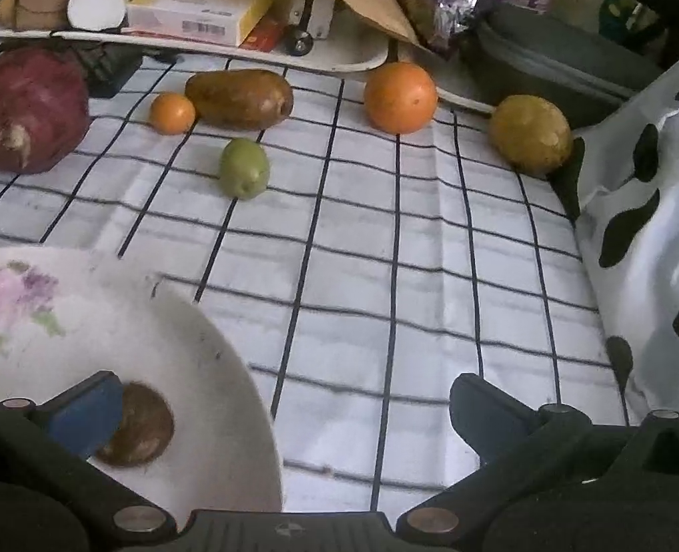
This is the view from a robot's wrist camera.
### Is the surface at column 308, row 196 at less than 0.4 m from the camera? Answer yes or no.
Yes.

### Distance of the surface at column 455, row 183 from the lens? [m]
0.325 m.

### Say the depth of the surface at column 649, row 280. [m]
0.258 m.

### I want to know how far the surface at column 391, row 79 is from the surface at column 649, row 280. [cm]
21.2 cm.

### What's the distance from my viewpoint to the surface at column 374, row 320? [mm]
242 mm.

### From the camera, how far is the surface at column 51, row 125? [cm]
23.3 cm.

